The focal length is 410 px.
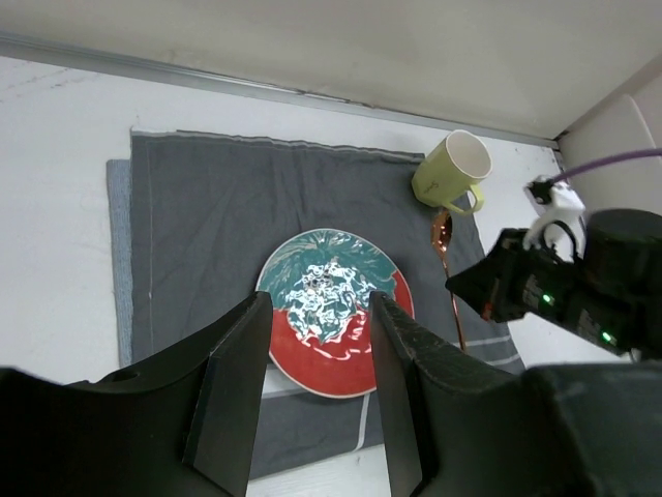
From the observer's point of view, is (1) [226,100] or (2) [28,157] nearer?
(2) [28,157]

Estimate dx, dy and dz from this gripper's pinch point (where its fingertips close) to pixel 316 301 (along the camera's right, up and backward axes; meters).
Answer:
(-0.017, -0.044, -0.369)

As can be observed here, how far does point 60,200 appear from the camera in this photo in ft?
1.480

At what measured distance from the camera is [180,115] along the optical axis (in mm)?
549

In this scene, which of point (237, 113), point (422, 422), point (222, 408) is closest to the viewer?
point (422, 422)

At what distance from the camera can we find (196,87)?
57.7 centimetres

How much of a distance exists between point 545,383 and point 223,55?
25.29 inches

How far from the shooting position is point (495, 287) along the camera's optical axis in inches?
16.52

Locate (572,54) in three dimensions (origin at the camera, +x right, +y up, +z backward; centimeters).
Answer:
(40.7, 34.1, -68.2)

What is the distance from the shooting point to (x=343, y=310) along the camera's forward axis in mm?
528

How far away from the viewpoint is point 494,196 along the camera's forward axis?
0.736 meters

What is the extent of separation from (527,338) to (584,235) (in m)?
0.355

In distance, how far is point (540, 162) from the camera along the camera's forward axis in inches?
32.74

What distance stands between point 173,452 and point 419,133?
726 mm

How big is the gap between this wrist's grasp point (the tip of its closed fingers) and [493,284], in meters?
0.327

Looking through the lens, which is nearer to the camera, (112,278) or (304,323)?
(112,278)

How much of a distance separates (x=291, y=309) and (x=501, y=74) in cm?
55.0

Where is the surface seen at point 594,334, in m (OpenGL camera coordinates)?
(0.224, -0.069, -0.345)

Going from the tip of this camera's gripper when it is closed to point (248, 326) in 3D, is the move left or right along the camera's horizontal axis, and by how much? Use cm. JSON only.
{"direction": "left", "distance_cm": 1.7}

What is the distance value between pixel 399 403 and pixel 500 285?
367 mm

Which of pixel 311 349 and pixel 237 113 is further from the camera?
pixel 237 113

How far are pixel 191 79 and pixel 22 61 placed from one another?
199mm

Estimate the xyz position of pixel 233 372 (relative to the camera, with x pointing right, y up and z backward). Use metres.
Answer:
(-0.024, -0.028, -0.095)

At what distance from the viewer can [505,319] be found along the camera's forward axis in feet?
1.407

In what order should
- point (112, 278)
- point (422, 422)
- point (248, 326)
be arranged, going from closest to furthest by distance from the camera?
point (422, 422), point (248, 326), point (112, 278)

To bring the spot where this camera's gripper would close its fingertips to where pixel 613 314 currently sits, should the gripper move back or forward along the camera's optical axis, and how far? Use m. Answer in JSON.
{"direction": "forward", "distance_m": 0.181}

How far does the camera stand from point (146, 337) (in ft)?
1.420
